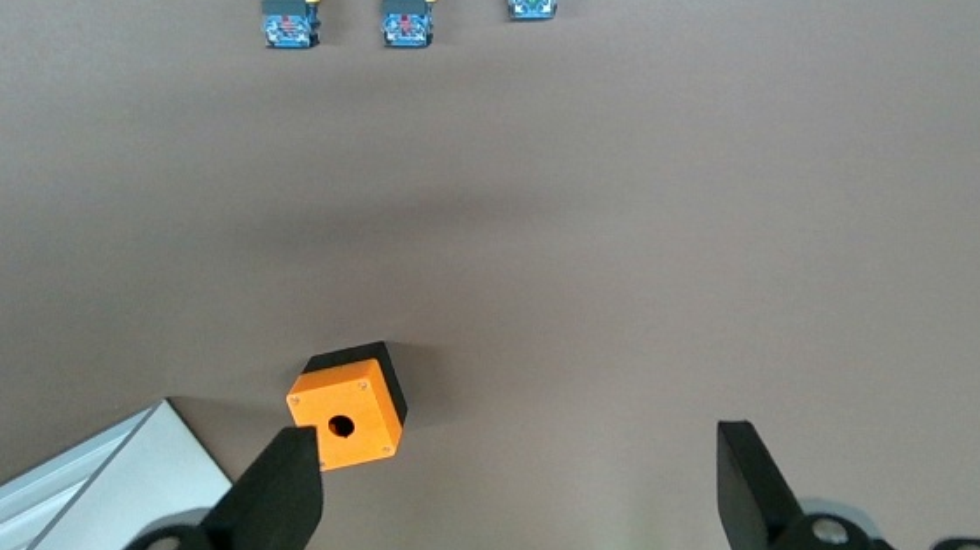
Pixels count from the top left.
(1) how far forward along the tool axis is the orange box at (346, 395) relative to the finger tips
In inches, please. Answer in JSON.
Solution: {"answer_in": 15}
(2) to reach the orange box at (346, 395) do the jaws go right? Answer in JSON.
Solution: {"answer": false}
